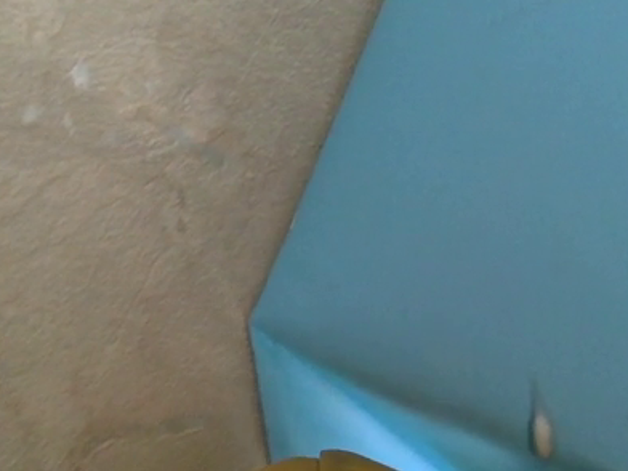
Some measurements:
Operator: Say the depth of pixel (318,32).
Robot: About 10.4 centimeters from the camera.
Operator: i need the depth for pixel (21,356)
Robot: 7.6 centimeters.
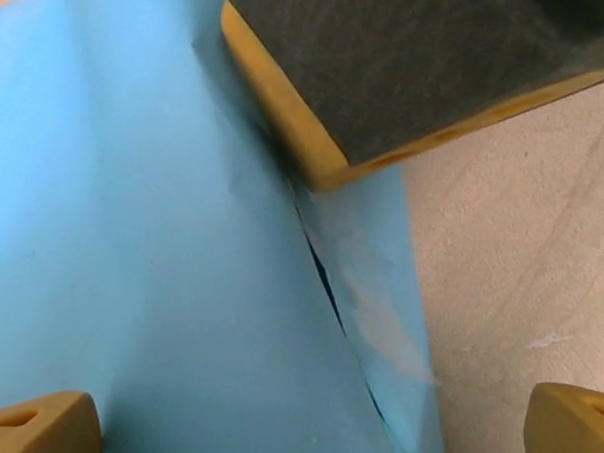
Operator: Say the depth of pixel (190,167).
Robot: About 9.5 centimeters from the camera.
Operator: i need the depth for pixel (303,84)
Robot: 8.0 centimeters.
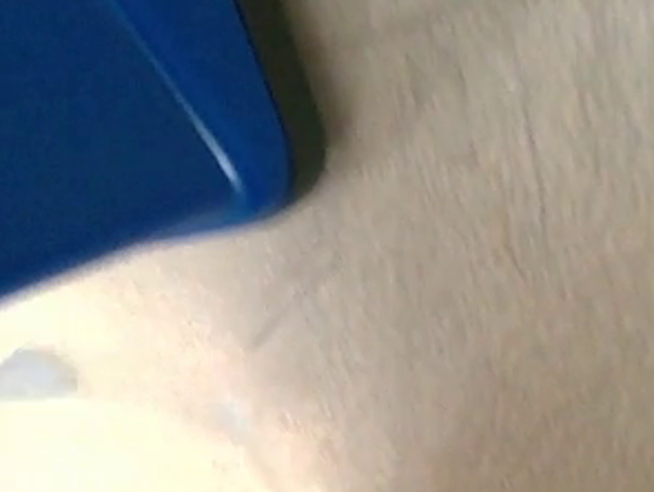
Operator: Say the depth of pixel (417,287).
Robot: About 7.9 centimeters from the camera.
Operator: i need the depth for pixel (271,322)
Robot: 9.4 centimeters.
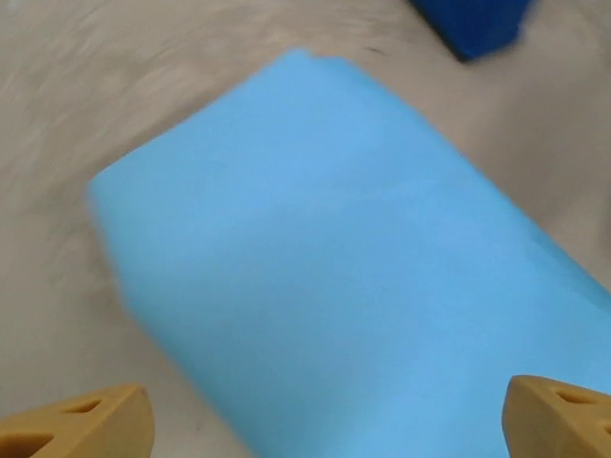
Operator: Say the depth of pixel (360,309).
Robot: About 18.1 centimeters from the camera.
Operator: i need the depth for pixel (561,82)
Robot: 35.5 centimeters.
